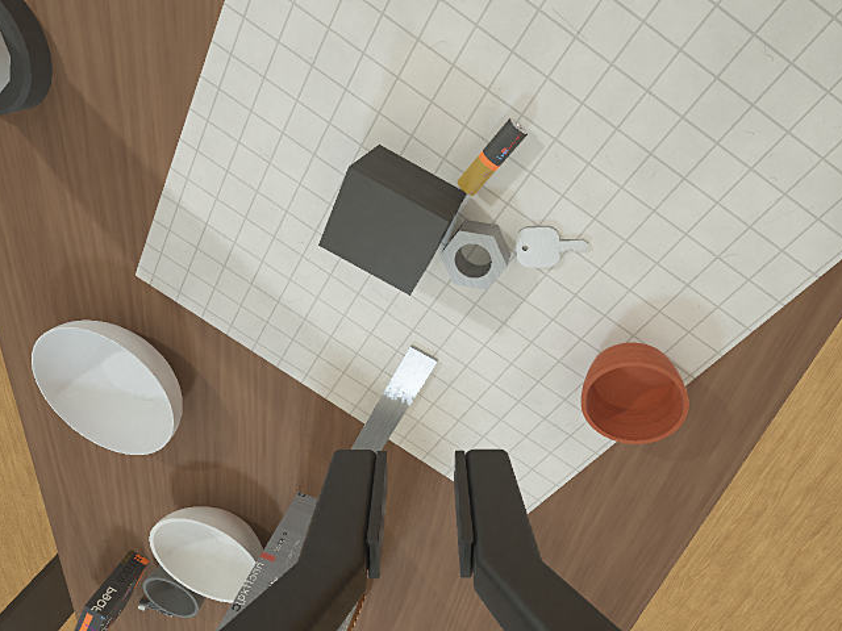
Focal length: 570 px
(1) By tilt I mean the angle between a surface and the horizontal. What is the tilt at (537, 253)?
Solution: 0 degrees
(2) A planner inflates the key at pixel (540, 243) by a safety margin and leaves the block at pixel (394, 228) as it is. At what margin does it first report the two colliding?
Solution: 41 mm
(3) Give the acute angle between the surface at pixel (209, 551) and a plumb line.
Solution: 51 degrees
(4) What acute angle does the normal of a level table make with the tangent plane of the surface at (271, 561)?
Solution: 0 degrees
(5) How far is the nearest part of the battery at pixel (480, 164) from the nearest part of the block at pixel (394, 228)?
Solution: 4 mm
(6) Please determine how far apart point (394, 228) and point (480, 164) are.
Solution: 66 mm
